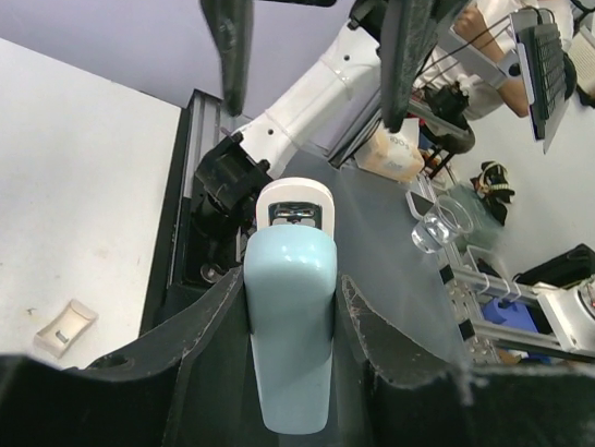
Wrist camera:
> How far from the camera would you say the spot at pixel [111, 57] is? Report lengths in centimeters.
71.0 centimeters from the camera.
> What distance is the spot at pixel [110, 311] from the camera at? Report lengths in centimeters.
I'd say 46.3 centimeters.
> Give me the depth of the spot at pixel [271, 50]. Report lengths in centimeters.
The camera is 73.6 centimeters from the spot at pixel [271, 50].
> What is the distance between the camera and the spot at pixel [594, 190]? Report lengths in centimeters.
Looks like 213.6 centimeters.
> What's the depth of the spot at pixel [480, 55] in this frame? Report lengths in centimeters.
Around 75.1 centimeters.
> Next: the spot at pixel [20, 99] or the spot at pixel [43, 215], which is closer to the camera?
It looks like the spot at pixel [43, 215] is nearer.
